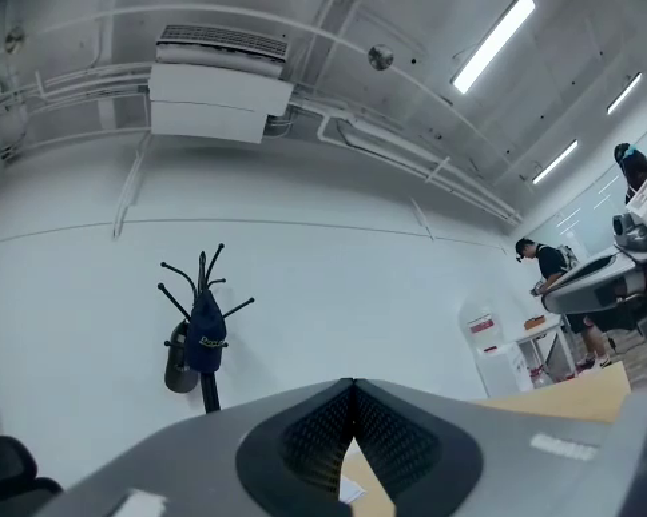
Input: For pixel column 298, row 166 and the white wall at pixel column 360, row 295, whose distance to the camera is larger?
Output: pixel column 298, row 166
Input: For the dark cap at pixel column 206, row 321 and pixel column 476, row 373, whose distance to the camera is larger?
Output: pixel column 476, row 373
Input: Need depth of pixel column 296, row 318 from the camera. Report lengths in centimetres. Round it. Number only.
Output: 98
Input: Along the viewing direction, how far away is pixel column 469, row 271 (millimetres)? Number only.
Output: 1933
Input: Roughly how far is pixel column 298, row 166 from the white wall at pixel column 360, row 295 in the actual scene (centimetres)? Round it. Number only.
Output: 134
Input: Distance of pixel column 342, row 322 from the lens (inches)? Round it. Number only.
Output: 41
